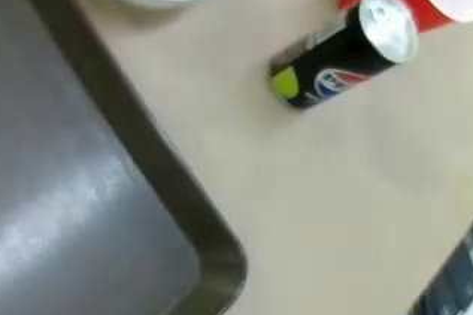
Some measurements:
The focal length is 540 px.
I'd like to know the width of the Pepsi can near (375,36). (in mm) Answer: 46
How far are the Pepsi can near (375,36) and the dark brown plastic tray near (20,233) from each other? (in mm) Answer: 249
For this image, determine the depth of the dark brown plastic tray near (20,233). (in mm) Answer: 288
